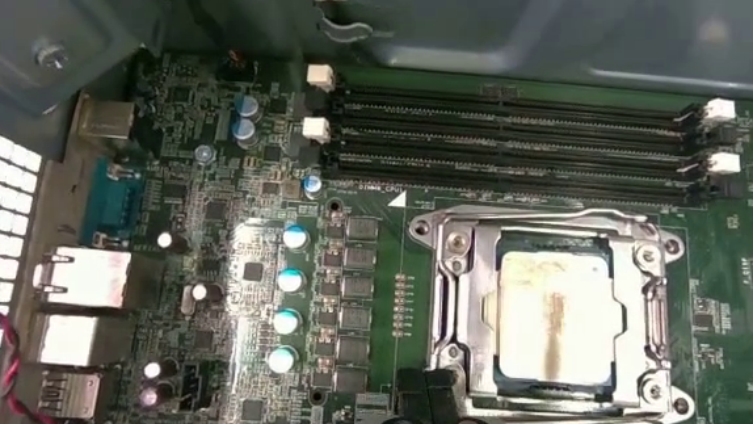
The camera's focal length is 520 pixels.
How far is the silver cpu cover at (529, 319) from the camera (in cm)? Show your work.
Actual size ≈ 8.3 cm
Opposite edges: (432, 319), (667, 319)
Apparent size = 667 − 432 = 235 px
Depth = focal length × actual size / apparent size = 520 × 8.3 / 235 = 18.4 cm
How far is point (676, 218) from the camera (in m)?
0.196
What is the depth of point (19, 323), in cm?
14.5
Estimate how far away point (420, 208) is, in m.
0.192
